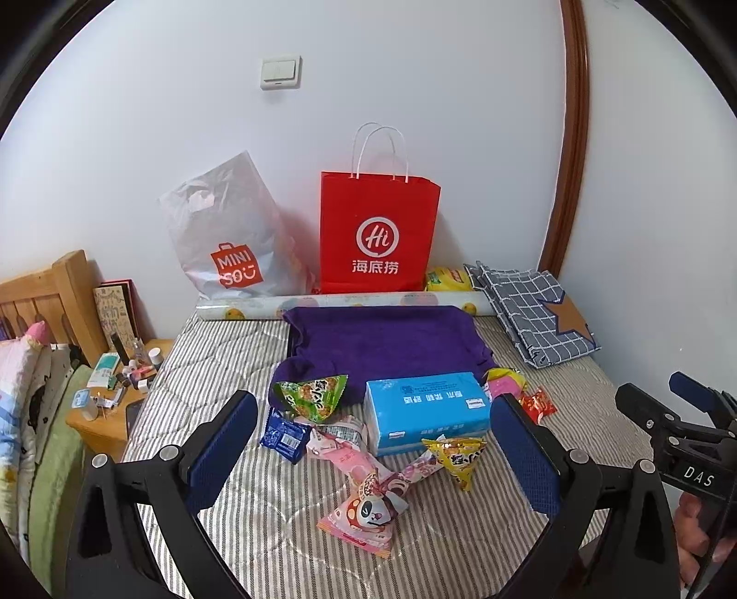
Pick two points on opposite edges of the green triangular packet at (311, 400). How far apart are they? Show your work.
True span ~ 5.3 cm
Endpoints: (309, 380), (314, 424)
Span in pixels = sqrt((314 - 309)**2 + (424 - 380)**2) = 44 px
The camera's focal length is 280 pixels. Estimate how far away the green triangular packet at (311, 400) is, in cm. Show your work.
Depth = focal length * true span / span in pixels = 280 * 5.3 / 44 = 33.7 cm
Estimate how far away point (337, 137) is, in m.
0.539
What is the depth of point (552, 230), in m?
0.720
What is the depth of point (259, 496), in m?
0.252
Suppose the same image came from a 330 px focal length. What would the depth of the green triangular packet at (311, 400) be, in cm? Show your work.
Depth = focal length * true span / span in pixels = 330 * 5.3 / 44 = 39.8 cm
